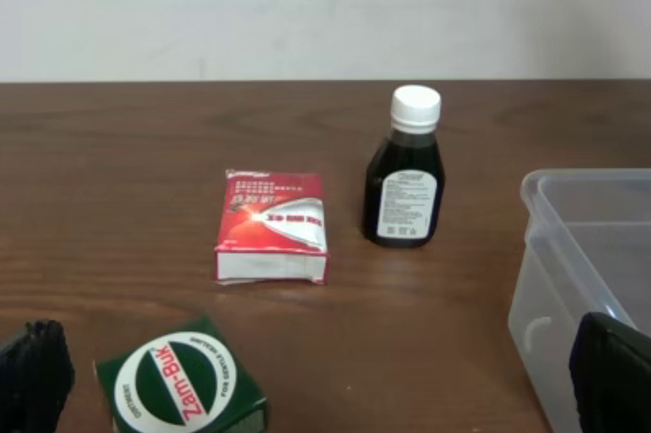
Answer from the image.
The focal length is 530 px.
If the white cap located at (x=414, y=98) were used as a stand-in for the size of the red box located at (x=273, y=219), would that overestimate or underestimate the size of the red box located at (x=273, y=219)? underestimate
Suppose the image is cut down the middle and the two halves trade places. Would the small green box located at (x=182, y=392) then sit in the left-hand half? no
